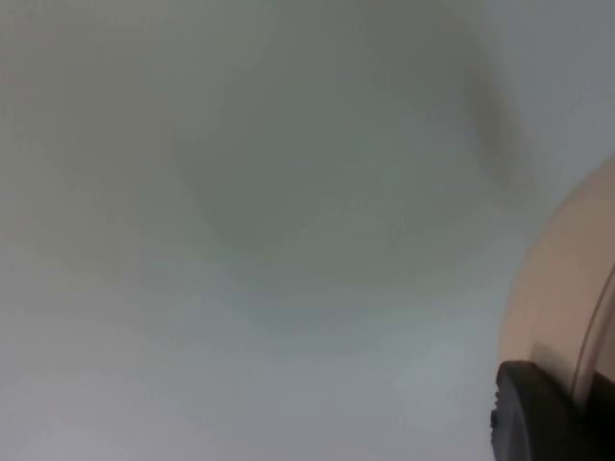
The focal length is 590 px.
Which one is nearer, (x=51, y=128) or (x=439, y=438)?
(x=51, y=128)

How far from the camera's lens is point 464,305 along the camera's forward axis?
29.0 centimetres

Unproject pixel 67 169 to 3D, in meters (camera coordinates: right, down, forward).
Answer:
(-0.107, -0.031, 0.262)

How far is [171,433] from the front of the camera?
280 mm

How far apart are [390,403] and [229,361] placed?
82 mm

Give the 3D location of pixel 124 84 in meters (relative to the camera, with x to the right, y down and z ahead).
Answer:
(-0.082, -0.068, 0.260)

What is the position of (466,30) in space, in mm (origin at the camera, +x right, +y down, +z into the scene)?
(72, -97, 274)

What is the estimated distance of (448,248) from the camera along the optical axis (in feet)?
0.93

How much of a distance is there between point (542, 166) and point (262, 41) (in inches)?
5.69

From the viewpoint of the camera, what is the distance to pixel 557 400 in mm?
99

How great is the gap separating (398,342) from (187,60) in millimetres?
164

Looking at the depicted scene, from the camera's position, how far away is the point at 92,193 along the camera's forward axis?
0.26m

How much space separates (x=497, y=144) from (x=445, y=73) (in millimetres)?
42

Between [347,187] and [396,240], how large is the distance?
0.114ft

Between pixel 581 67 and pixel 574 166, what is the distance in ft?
0.15

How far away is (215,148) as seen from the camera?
10.54 inches

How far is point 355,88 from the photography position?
0.890ft

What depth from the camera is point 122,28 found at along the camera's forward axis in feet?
0.84

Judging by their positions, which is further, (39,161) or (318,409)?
(318,409)

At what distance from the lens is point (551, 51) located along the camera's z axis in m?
0.28
